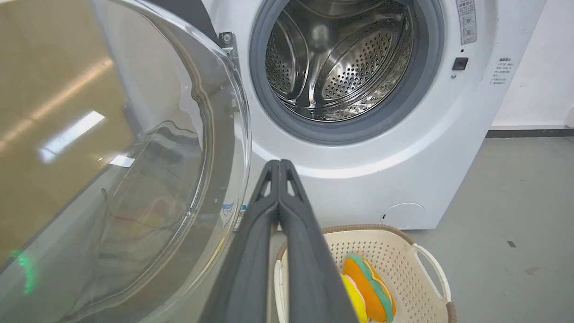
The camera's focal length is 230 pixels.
Of pixel (366,24) and pixel (436,52), the more distant from the viewpoint is pixel (366,24).
Relative to the camera, pixel (351,270) sits at a depth of 50.9 cm.
Pixel (457,269) sits 58.1 cm from the camera.
Relative to the camera, pixel (492,208) sits at a depth of 72.8 cm.
